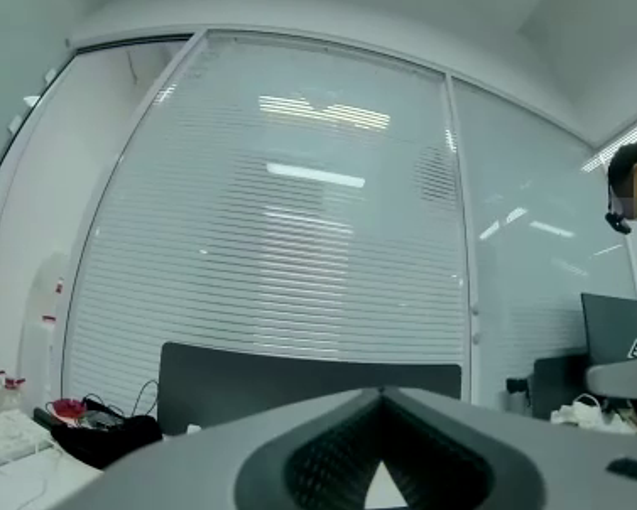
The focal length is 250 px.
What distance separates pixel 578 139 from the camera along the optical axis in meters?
1.051

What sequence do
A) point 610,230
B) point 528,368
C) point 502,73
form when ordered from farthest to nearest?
point 502,73 → point 610,230 → point 528,368

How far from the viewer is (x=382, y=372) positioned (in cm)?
59.3

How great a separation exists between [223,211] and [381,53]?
1057mm

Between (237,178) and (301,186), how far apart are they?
20.8 centimetres

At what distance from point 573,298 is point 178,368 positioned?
138.9 cm

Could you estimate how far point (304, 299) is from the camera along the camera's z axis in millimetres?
700

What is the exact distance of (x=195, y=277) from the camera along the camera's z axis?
709mm

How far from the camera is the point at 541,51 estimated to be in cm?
128.7

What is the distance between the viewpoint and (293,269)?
72.9 centimetres

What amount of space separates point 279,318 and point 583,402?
0.968 meters

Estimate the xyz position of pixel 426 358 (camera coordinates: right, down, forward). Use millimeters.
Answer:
(298, 298, 645)

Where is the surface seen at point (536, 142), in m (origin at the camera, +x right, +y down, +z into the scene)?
(1.100, -0.621, 0.975)

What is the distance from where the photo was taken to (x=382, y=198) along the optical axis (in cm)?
82.0

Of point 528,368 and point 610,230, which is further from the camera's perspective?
point 610,230

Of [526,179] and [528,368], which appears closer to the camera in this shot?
[528,368]

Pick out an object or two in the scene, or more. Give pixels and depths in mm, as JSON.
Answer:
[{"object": "blinds", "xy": [291, 259], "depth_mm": 738}]

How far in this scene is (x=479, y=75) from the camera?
1088mm
